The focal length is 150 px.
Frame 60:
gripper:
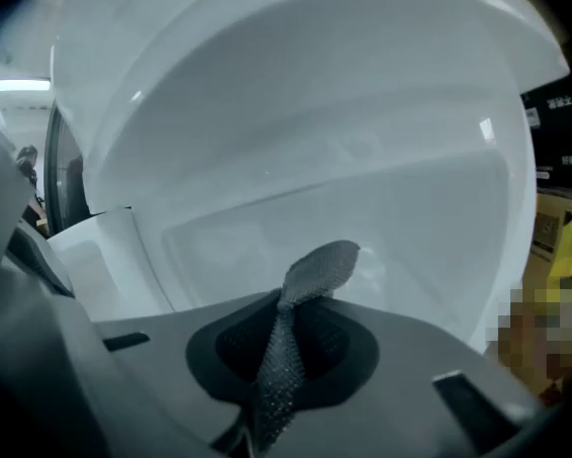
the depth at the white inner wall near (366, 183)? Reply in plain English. About 19.9 centimeters.
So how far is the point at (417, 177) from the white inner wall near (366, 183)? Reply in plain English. About 8.1 centimeters, straight-line.
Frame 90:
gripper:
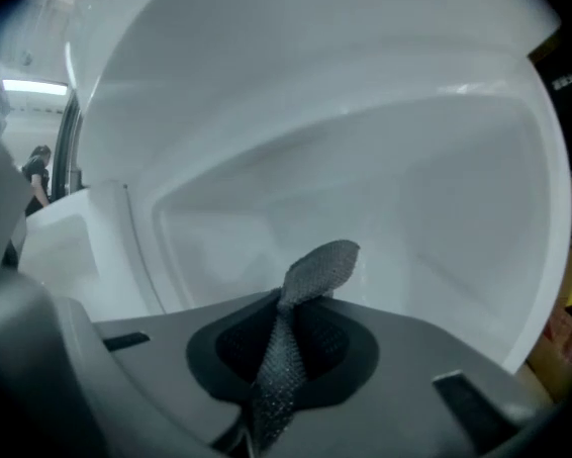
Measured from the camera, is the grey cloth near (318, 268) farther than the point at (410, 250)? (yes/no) No
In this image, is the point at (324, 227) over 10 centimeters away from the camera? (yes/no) Yes
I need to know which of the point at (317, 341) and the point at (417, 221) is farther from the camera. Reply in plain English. My answer is the point at (417, 221).
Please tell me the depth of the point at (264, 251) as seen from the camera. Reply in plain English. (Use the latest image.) Around 23.4 centimeters.
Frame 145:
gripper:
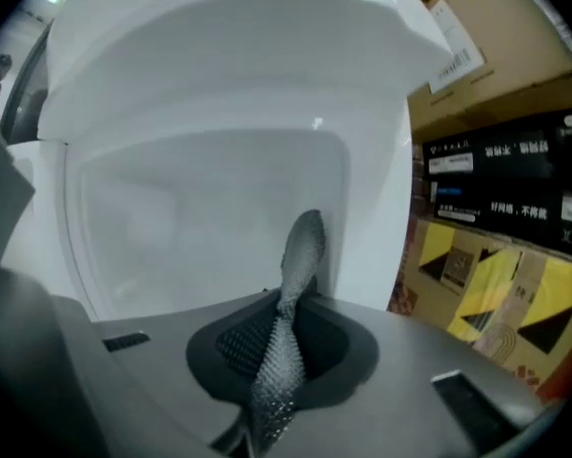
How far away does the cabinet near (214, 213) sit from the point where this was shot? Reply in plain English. Roughly 22.9 centimeters.
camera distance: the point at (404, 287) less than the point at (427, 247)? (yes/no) No
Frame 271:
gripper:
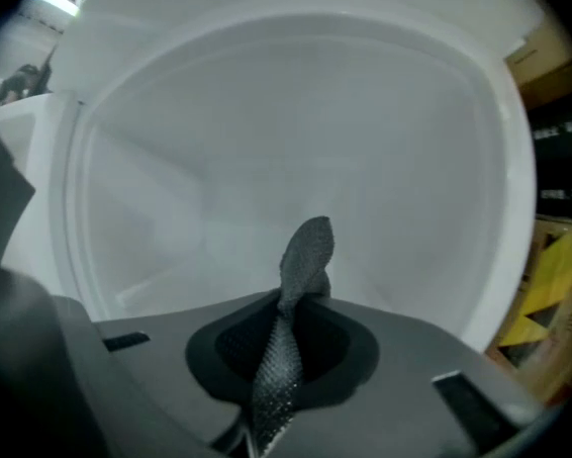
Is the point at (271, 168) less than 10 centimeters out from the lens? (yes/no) No
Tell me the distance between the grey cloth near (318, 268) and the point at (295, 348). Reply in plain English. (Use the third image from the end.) My estimate is 5.5 centimeters.
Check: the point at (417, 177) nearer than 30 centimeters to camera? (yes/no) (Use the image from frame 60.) Yes
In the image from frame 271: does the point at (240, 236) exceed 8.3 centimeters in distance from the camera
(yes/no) Yes
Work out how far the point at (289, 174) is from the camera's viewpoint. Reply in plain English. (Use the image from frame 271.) Roughly 18.6 centimeters from the viewpoint.
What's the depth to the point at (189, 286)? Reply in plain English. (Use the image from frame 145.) Roughly 25.0 centimeters from the viewpoint.
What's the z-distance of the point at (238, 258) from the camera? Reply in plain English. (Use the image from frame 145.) Approximately 24.7 centimeters.
